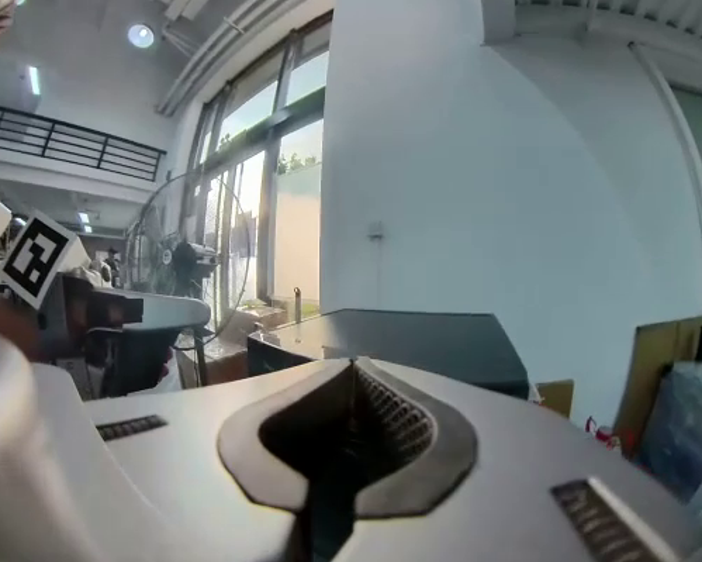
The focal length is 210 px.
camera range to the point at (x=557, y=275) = 0.7 m.
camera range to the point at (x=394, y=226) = 1.1 m.
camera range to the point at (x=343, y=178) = 1.2 m.
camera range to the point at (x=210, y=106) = 3.3 m.
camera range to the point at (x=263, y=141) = 2.1 m.
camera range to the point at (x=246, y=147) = 2.3 m.
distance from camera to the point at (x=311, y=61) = 1.8 m.
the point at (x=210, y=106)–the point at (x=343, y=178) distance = 4.9 m.
